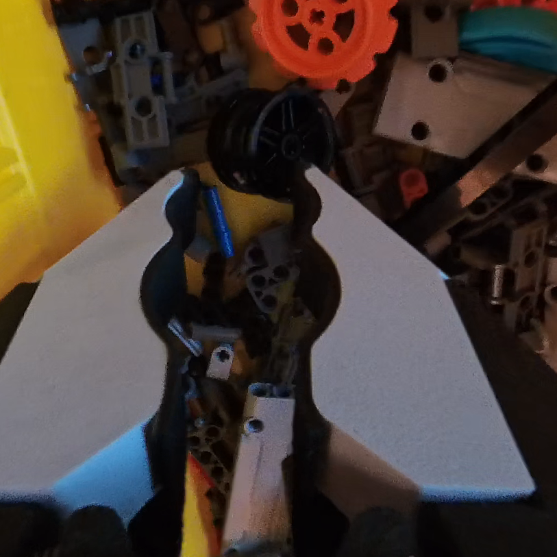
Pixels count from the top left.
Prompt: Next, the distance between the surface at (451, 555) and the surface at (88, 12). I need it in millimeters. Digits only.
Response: 143

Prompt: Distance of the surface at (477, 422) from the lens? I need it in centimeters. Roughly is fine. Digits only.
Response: 7

